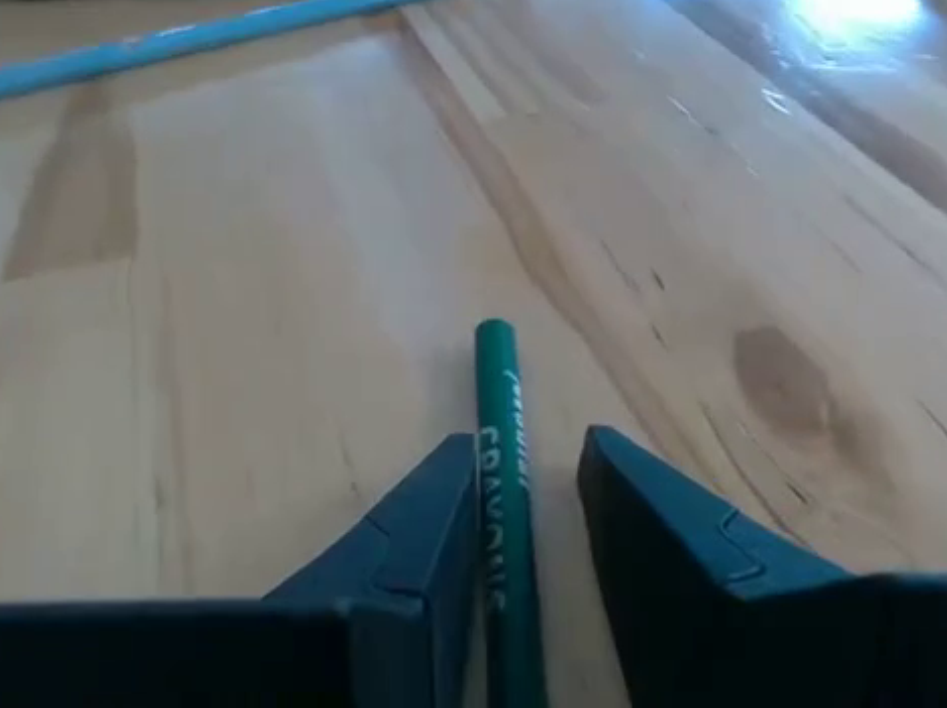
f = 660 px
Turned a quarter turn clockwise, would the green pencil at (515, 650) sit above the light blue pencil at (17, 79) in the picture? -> No
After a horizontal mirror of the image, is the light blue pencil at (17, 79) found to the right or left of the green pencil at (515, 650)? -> Right
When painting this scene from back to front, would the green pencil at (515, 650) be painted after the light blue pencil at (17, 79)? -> Yes
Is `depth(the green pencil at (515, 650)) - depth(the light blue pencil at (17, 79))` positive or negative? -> Negative
